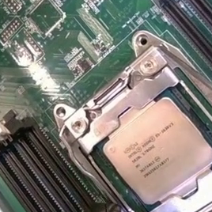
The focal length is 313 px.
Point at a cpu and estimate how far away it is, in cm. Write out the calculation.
Position in the image: (167, 149)
Edge pixels: (121, 177), (193, 124)
Size in pixels = sqrt((193 - 121)^2 + (177 - 124)^2) = 89 px
True size ≈ 4.3 cm
Depth = focal length * true size / size in pixels = 313 * 4.3 / 89 = 15.1 cm
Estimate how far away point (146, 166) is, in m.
0.152
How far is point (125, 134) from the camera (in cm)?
15.4
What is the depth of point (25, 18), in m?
0.172
